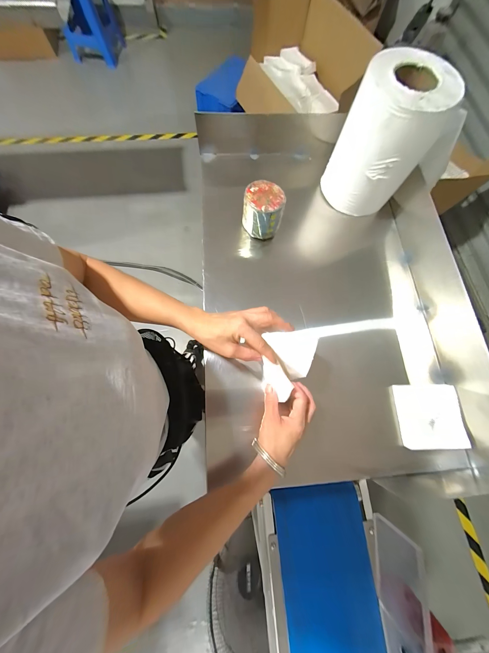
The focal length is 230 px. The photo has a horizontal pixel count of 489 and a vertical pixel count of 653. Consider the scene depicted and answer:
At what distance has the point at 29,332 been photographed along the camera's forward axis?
17.4cm

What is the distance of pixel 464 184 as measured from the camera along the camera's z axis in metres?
0.927

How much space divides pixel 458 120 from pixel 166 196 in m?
1.734

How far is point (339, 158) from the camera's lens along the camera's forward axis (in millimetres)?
541

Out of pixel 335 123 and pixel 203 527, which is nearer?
pixel 203 527

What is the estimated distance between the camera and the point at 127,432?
22.5 cm

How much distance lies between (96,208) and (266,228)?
5.644 feet

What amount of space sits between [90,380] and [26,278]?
10.0 centimetres

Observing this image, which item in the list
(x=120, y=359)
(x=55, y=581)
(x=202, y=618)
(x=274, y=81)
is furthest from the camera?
(x=274, y=81)

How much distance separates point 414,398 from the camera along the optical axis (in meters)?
0.463

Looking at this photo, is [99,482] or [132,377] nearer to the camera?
[99,482]

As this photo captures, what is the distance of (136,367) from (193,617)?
147.4 centimetres

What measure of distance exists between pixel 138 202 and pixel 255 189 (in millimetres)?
1551

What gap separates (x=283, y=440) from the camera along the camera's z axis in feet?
1.117

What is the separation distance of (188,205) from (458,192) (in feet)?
4.974

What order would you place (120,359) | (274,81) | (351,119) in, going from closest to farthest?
(120,359) < (351,119) < (274,81)

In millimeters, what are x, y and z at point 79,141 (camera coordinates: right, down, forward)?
(-1328, -1483, 1836)

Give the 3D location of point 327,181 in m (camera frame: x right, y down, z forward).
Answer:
(0.215, -0.371, 0.588)

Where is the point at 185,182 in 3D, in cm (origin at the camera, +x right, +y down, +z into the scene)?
(-44.2, -107.2, 170.6)

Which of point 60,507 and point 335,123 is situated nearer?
point 60,507

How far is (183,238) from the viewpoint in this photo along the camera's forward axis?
1637 millimetres

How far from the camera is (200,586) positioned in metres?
1.078

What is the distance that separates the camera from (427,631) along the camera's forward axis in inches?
12.05
